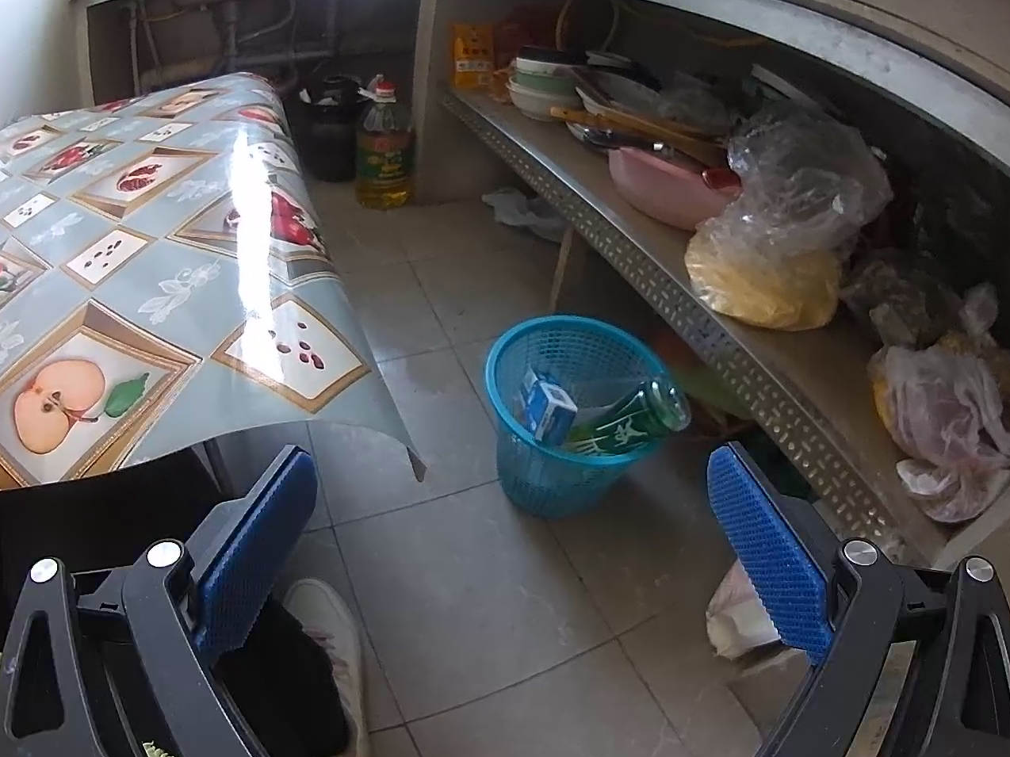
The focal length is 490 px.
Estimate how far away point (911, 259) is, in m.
0.450
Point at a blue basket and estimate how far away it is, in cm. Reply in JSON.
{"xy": [582, 352], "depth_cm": 72.0}
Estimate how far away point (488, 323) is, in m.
0.984
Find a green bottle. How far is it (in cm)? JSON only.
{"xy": [657, 410], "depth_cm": 50.8}
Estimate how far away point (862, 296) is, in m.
0.486
